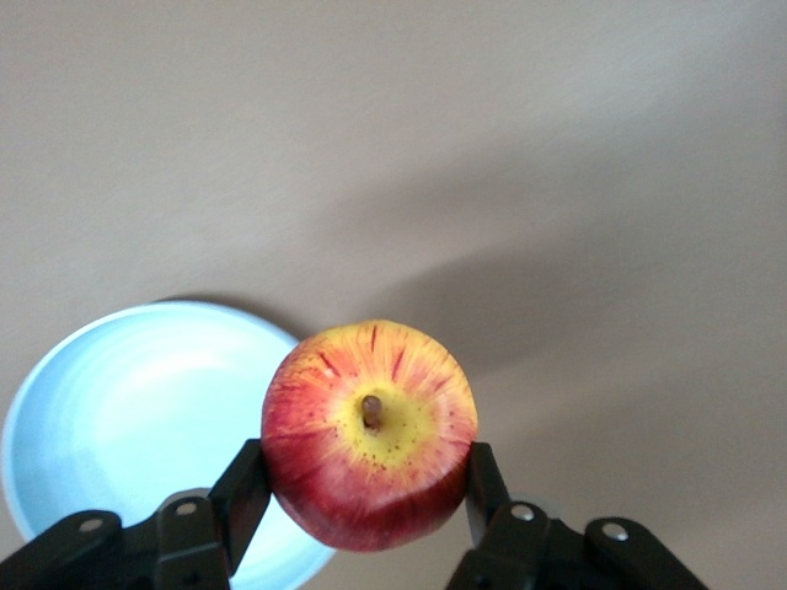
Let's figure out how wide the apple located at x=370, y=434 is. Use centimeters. approximately 6.5 centimeters
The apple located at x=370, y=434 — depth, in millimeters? approximately 137 millimeters
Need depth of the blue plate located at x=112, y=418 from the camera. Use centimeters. approximately 28.7 centimeters
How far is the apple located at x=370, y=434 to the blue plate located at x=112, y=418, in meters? approximately 0.226 meters
